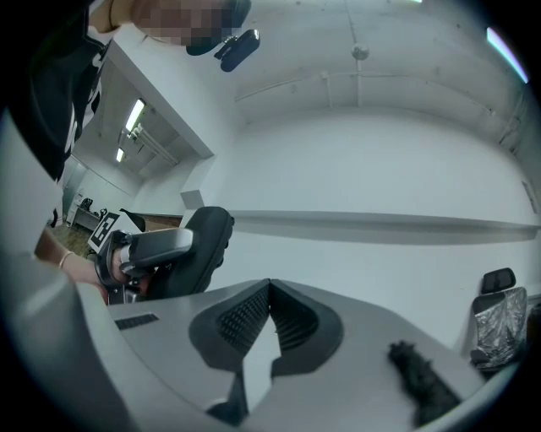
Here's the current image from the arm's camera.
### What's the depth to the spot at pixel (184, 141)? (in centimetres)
about 238.1 centimetres

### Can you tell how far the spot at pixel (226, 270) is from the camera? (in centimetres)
about 101.4 centimetres

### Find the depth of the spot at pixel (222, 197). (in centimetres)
about 122.0 centimetres

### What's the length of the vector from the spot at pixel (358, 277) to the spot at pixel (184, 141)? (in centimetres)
about 374.2 centimetres

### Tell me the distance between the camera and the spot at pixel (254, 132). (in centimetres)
about 165.4 centimetres

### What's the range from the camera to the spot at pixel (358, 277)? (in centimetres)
about 67.4 centimetres

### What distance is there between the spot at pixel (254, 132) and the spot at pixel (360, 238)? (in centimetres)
about 183.5 centimetres

